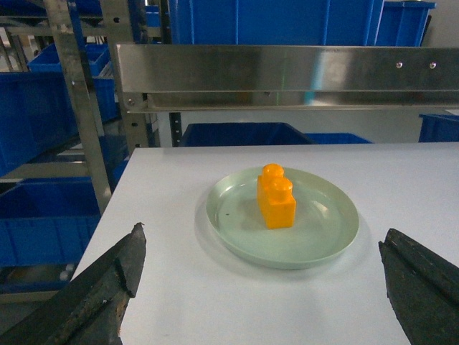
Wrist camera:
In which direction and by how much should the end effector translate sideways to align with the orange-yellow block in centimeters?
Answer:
3.4 right
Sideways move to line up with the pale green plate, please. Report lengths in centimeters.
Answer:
9.3 right
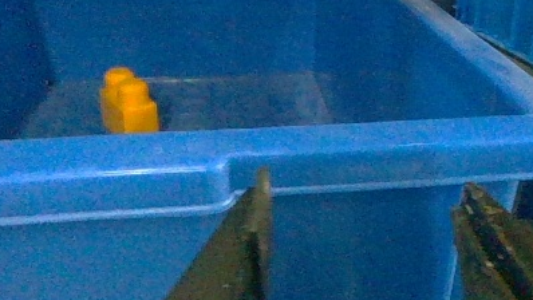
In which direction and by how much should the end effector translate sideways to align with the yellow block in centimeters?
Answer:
17.3 left
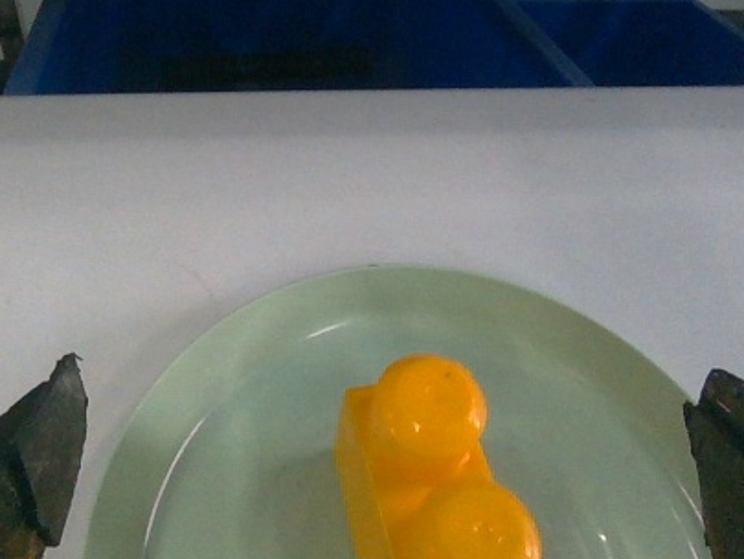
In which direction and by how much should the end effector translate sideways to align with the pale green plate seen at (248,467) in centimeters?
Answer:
3.0 left
